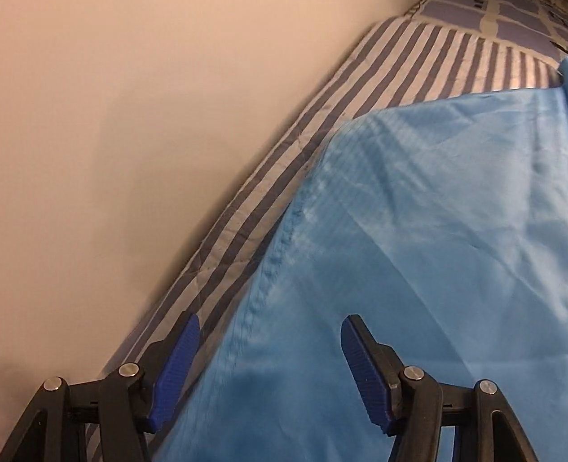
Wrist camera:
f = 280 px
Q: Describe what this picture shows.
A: A robot gripper with dark blue fingertips is held over a smooth light blue sheet of material lying on striped fabric, next to a plain pale wall.
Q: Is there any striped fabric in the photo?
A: Yes, there is striped fabric running alongside the pale wall.
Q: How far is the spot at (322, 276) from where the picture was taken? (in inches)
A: 6.9 in
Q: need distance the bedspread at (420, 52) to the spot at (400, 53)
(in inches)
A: 1.0 in
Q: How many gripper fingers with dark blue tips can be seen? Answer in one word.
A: Two
